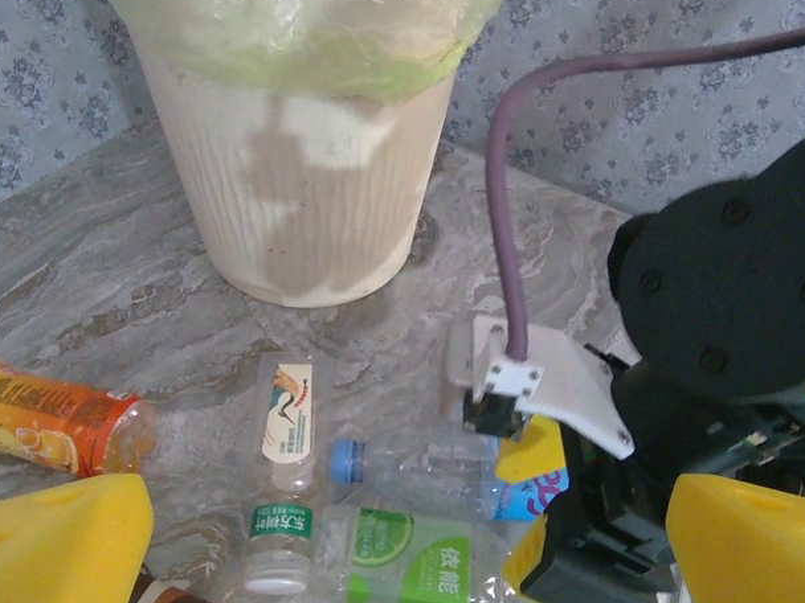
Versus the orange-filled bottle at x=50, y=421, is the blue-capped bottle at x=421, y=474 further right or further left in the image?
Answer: Right.
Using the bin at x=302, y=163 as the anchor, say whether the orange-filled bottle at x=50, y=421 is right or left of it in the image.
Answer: Left.
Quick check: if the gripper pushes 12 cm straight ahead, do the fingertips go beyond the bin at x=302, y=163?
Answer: No.
